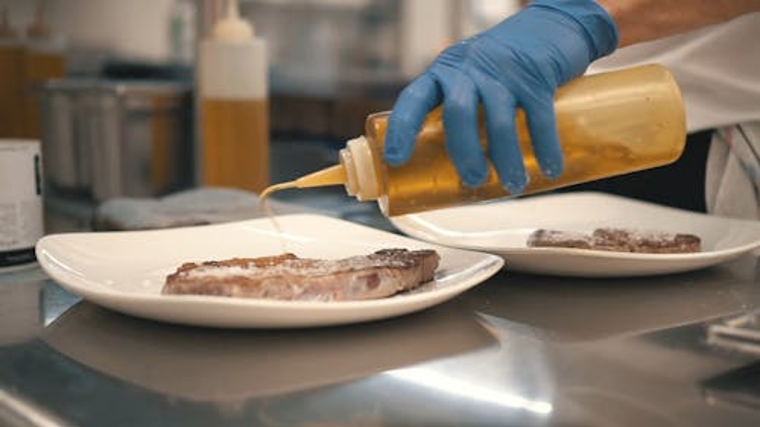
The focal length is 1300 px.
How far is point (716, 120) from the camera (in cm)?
114.9
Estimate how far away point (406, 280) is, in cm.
79.2
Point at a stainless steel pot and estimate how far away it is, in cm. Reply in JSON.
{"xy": [117, 137], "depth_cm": 137.4}
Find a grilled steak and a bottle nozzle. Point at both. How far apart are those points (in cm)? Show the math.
Grilled steak: pixel (307, 277), depth ≈ 75.8 cm
Bottle nozzle: pixel (323, 178), depth ≈ 82.0 cm
Difference in the image plane ≈ 5.9 cm
Depth difference = 82.0 - 75.8 = 6.2 cm
Total distance = √(difference in the image plane² + depth difference²) = √(5.9² + 6.2²) = 8.6 cm
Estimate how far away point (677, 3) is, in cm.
96.3
